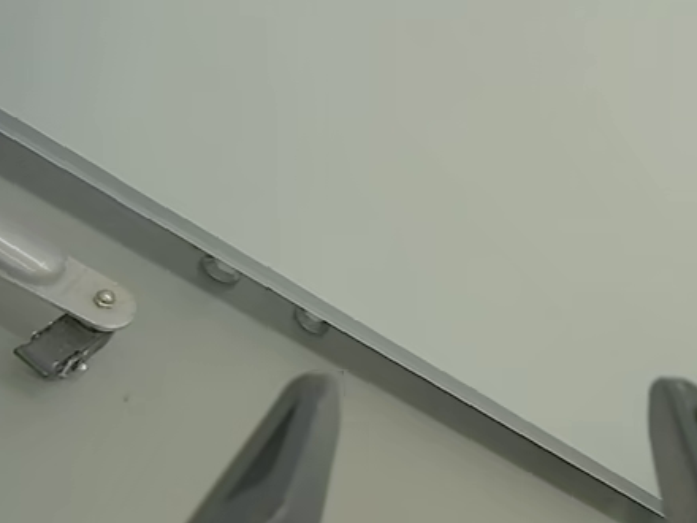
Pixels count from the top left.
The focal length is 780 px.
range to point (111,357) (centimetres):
65.5
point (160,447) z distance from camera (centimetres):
62.1
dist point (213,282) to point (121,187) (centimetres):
13.5
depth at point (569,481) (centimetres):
86.3
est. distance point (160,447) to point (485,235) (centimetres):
31.0
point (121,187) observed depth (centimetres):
67.9
